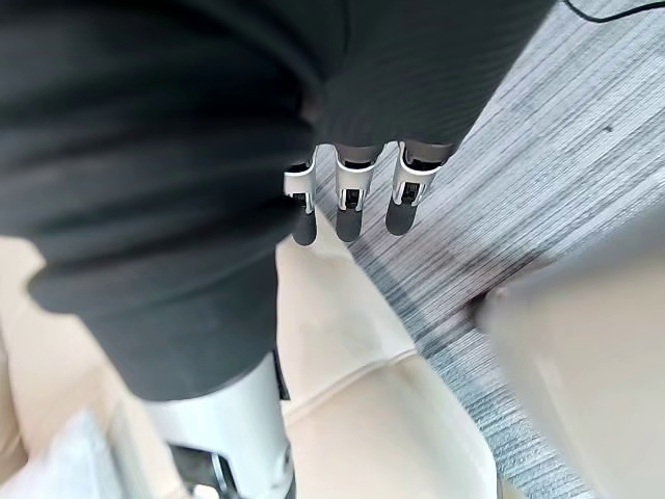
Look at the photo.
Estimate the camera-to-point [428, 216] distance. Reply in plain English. In camera coordinates, point [428, 216] has a depth of 607 mm.
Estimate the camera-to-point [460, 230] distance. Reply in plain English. In camera coordinates, point [460, 230] has a depth of 580 mm.
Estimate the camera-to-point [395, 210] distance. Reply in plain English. In camera coordinates, point [395, 210] has a depth of 167 mm.
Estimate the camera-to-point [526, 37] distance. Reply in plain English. In camera coordinates, point [526, 37] has a depth of 65 mm.
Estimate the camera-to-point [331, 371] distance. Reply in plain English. In camera coordinates, point [331, 371] has a depth of 313 mm.
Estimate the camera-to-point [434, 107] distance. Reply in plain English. In camera coordinates, point [434, 107] has a depth of 78 mm.
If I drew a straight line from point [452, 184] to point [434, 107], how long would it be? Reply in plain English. The distance separating point [452, 184] and point [434, 107] is roughly 566 mm.
